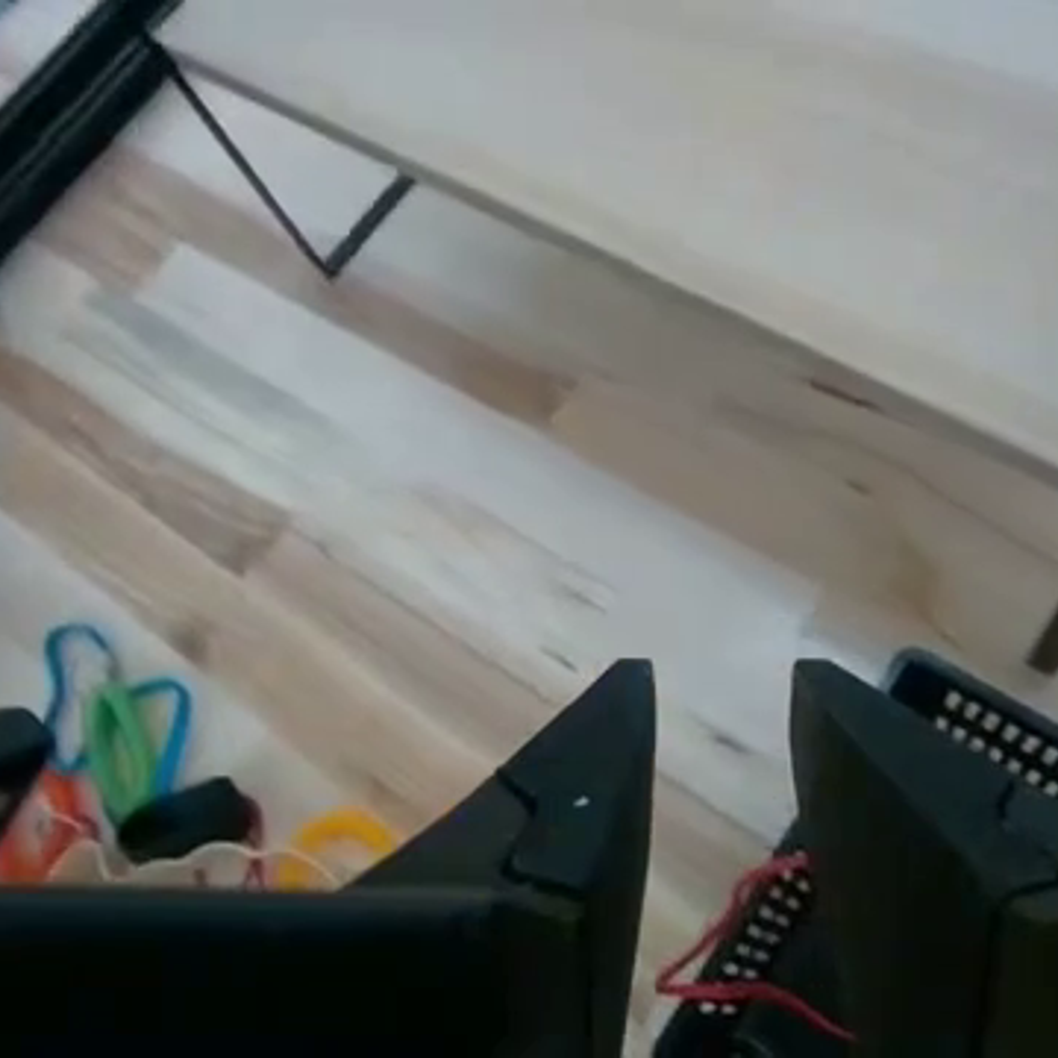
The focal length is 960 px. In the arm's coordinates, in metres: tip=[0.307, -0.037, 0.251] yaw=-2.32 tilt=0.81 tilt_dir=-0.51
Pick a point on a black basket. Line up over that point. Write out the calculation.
Black basket: pixel (771, 950)
Going straight down, the gripper lands at: (841, 875)
Gap right in the picture ≈ -0.024 m
Gap up in the picture ≈ -0.025 m
Picture right, in the arm's axes = (cos(yaw), sin(yaw)) = (cos(-2.32), sin(-2.32)) = (-0.681, -0.732)
Picture up, in the arm's axes = (-sin(yaw), cos(yaw)) = (0.732, -0.681)
Move = gap right × picture right + gap up × picture up = -0.024 × (-0.681, -0.732) + (-0.025) × (0.732, -0.681) = (-0.002, 0.035) m
Goal = tip + move = (0.307, -0.037) + (-0.002, 0.035) = (0.305, -0.002) m
Distance to move = √((-0.002)² + 0.035²) = 0.035 m
Lined up before the move (within 0.02 m)? 0.035 ≥ 0.02, so no
